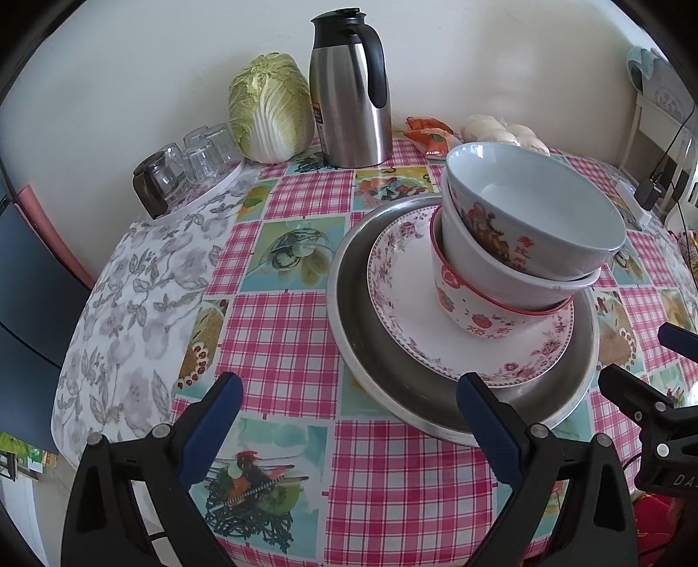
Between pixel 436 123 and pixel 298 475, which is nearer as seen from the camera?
pixel 298 475

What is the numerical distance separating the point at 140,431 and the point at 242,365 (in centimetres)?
15.4

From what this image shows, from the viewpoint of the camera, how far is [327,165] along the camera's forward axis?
423 mm

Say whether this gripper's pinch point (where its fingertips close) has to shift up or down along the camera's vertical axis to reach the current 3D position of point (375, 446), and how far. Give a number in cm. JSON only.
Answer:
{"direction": "down", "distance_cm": 7.7}

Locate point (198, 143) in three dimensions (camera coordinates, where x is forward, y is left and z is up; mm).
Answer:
(380, 279, 292)

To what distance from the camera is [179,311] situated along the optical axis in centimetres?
28.1

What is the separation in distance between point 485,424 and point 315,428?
0.149m

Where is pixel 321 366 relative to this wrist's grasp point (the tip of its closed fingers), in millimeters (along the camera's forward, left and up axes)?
(95, 23, -22)

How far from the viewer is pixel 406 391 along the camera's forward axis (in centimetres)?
15.3

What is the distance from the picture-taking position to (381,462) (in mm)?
173

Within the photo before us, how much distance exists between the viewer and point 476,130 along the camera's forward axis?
353 millimetres

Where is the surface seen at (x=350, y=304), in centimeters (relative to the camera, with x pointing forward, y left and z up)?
(18.6, -0.2, -0.3)

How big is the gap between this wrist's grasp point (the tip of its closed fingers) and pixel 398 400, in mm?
39

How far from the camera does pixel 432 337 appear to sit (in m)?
0.189

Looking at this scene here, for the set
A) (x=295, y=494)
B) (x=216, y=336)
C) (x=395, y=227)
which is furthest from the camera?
(x=216, y=336)

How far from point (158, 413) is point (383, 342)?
0.243 meters

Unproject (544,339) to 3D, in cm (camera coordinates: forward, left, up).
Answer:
(16.9, -15.5, -3.1)

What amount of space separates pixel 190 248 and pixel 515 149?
41.0cm

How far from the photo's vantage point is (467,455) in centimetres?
16.4

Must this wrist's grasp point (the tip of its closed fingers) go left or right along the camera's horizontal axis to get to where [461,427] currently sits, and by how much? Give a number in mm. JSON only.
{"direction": "right", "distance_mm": 66}

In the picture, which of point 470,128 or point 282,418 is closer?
point 282,418

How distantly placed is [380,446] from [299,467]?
0.213 ft

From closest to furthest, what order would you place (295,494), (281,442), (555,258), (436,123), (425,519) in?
1. (555,258)
2. (425,519)
3. (295,494)
4. (281,442)
5. (436,123)

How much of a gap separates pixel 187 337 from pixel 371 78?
382 mm

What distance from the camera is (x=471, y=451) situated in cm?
16.6

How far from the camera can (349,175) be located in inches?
15.35

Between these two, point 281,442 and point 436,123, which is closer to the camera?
point 281,442
